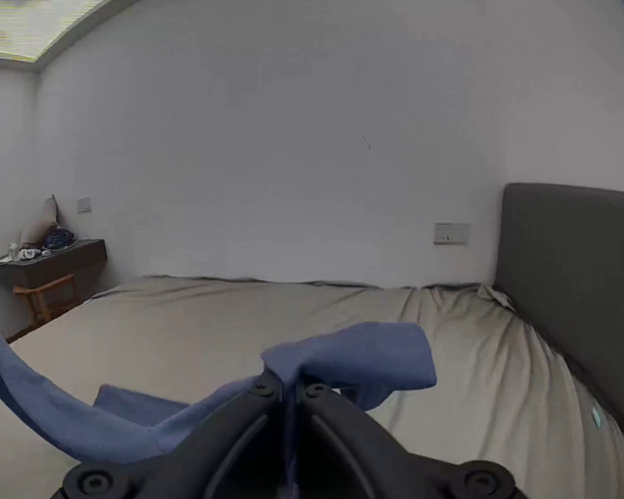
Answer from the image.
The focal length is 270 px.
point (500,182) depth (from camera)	104.3cm
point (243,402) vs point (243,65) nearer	point (243,402)
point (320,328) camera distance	88.2cm
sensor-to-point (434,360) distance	66.9cm
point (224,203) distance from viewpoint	126.7cm
